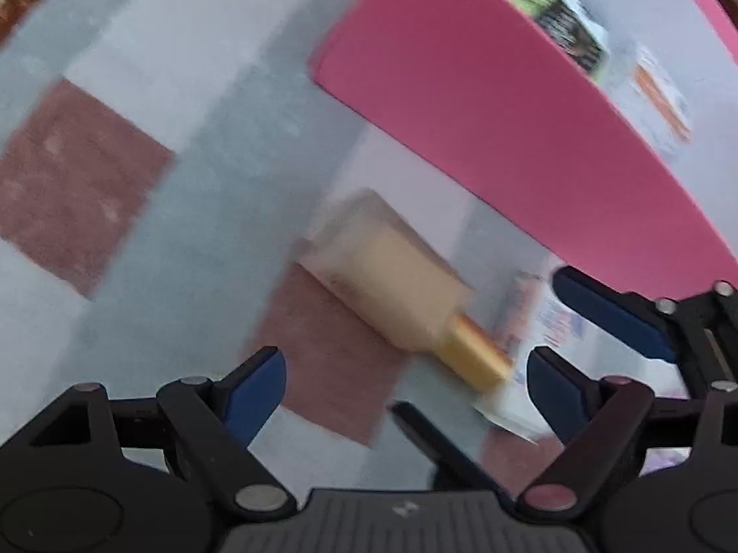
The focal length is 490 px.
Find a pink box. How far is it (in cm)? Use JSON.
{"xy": [432, 55], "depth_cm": 17.9}
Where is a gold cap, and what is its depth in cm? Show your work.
Location: (465, 350)
Endpoints: (457, 374), (490, 337)
Apparent span = √((490 − 457)² + (374 − 337)²) = 50 px
Physical span ≈ 2.3 cm
Distance = focal length × physical span ÷ apparent span = 490 × 2.3 ÷ 50 = 22.5 cm
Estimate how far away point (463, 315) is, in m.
0.215
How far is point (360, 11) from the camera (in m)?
0.171
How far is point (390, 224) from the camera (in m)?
0.195
